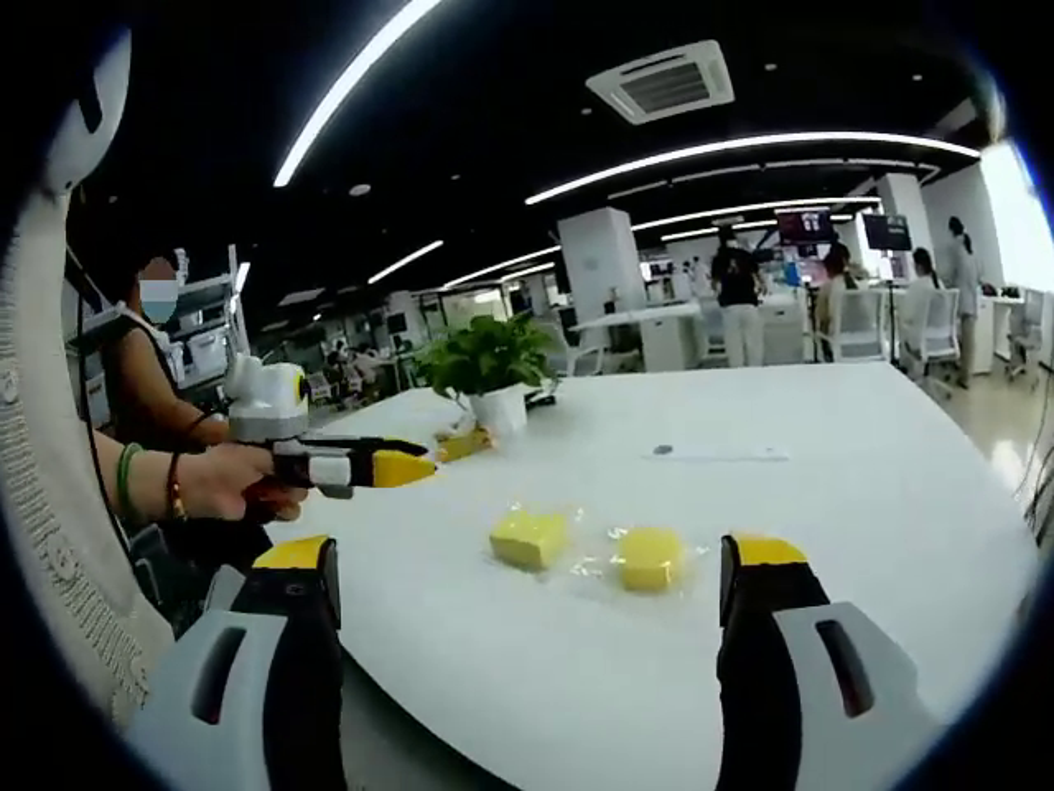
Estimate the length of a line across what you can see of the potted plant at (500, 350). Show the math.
True size ≈ 26.9 cm
Endpoints: (468, 397), (527, 313)
Apparent size = √((527 - 468)² + (397 - 313)²) = 103 px
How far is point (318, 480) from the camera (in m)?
0.229
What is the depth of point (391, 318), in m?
5.700
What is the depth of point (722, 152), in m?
3.365
